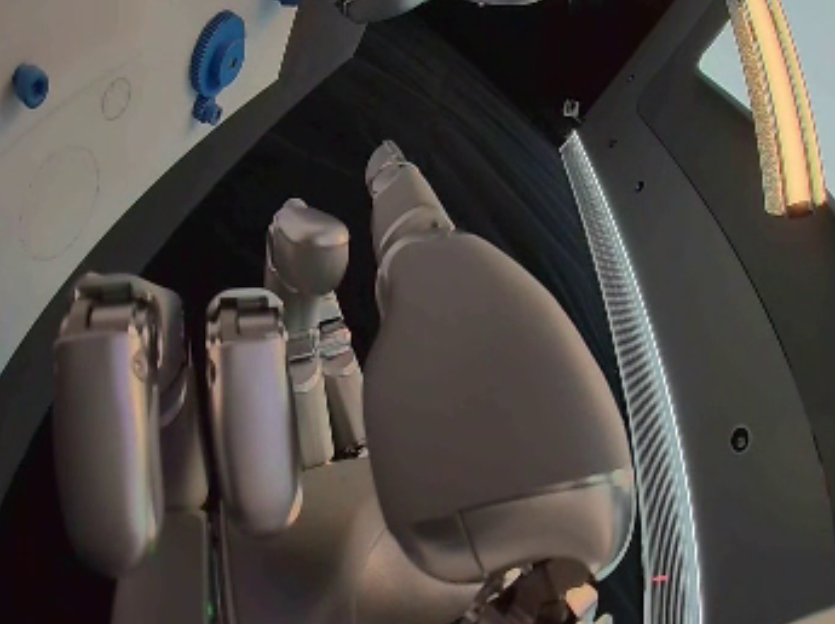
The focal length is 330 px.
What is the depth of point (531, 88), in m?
2.455
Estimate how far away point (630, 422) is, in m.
1.150
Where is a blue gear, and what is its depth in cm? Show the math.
Pixel: (219, 54)
Edge pixels: (199, 95), (239, 15)
Size in pixels = √((239 − 199)² + (95 − 15)²) = 89 px
Actual size ≈ 6.1 cm
Depth = focal length × actual size / size in pixels = 330 × 6.1 / 89 = 22.6 cm
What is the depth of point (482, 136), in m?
1.733
